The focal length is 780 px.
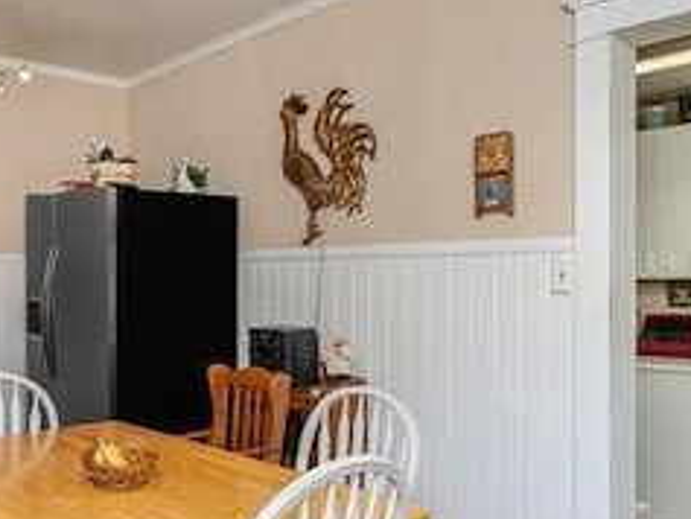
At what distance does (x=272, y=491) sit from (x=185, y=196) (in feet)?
7.03

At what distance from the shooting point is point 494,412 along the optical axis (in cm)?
296

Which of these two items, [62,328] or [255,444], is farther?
[62,328]

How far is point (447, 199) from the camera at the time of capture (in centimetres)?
313

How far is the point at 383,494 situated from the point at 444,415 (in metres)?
1.60

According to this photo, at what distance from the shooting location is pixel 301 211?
3746mm

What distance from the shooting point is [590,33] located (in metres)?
2.69

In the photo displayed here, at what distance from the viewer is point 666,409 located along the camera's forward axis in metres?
3.84

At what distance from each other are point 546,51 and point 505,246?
0.68 metres

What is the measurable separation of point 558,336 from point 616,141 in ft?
2.19

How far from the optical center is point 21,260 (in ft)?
14.3

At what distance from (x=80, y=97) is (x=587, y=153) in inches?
125

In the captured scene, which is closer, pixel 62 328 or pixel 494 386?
pixel 494 386

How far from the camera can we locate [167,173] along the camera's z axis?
178 inches

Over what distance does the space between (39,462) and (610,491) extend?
181cm

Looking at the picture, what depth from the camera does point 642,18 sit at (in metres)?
2.57

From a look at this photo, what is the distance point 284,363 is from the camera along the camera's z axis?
10.8 feet

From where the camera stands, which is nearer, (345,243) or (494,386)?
(494,386)

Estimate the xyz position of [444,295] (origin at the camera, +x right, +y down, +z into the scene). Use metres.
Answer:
(0.36, 0.15, 3.12)

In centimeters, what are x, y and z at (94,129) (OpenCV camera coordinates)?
(-160, -81, 472)

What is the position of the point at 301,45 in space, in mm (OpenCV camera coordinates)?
(-237, -1009, 3728)
